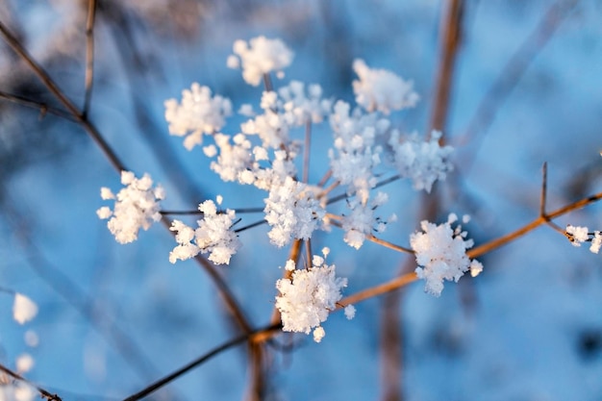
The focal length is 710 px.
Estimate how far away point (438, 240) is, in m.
0.108
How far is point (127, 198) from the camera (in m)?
0.113
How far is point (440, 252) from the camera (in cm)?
10.8
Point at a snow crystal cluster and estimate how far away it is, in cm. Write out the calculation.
Location: (282, 181)
Opposite edges: (103, 189), (464, 233)
Size in pixels = sqrt((464 - 103)**2 + (233 - 189)**2) = 364 px
True size ~ 6.1 cm
Distance from the camera = focal length * true size / size in pixels = 710 * 6.1 / 364 = 11.9 cm
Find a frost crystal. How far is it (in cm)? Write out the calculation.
Location: (441, 254)
Opposite edges: (437, 225), (440, 293)
Size in pixels = sqrt((440 - 437)**2 + (293 - 225)**2) = 68 px
True size ~ 1.0 cm
Distance from the camera = focal length * true size / size in pixels = 710 * 1.0 / 68 = 10.4 cm
